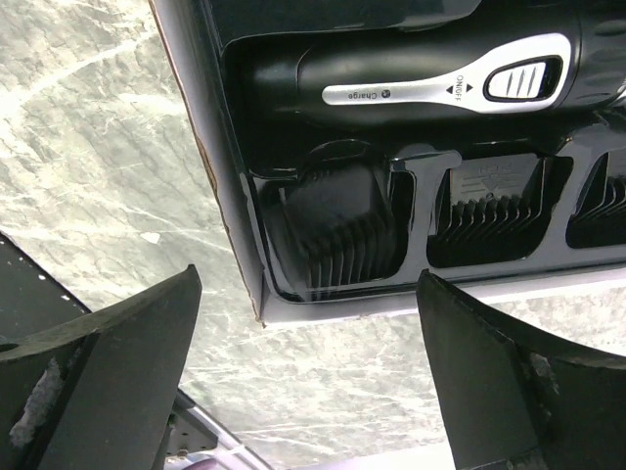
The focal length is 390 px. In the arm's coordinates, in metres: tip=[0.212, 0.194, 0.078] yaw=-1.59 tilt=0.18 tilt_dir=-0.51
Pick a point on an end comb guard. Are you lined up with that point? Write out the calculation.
End comb guard: pixel (338, 219)
Where the gripper would land: (304, 246)
Error right in the image ≈ 0.015 m
Error up in the image ≈ 0.012 m
Image right, in the arm's axes = (cos(yaw), sin(yaw)) = (cos(-1.59), sin(-1.59)) = (-0.019, -1.000)
Image up, in the arm's axes = (-sin(yaw), cos(yaw)) = (1.000, -0.019)
Move = error right × image right + error up × image up = 0.015 × (-0.019, -1.000) + 0.012 × (1.000, -0.019) = (0.012, -0.015) m
New position = tip + move = (0.212, 0.194) + (0.012, -0.015) = (0.224, 0.179) m
Distance to move = √(0.012² + (-0.015)²) = 0.019 m
Lined up (within 0.02 m)? 0.019 < 0.02, so yes
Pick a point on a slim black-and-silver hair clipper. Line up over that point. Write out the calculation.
Slim black-and-silver hair clipper: pixel (429, 74)
Where the gripper would land: (304, 246)
Error right in the image ≈ 0.042 m
Error up in the image ≈ 0.071 m
Image right, in the arm's axes = (cos(yaw), sin(yaw)) = (cos(-1.59), sin(-1.59)) = (-0.019, -1.000)
Image up, in the arm's axes = (-sin(yaw), cos(yaw)) = (1.000, -0.019)
Move = error right × image right + error up × image up = 0.042 × (-0.019, -1.000) + 0.071 × (1.000, -0.019) = (0.070, -0.043) m
New position = tip + move = (0.212, 0.194) + (0.070, -0.043) = (0.282, 0.151) m
Distance to move = √(0.070² + (-0.043)²) = 0.082 m
Lined up to begin with (within 0.02 m)? 0.082 ≥ 0.02, so no
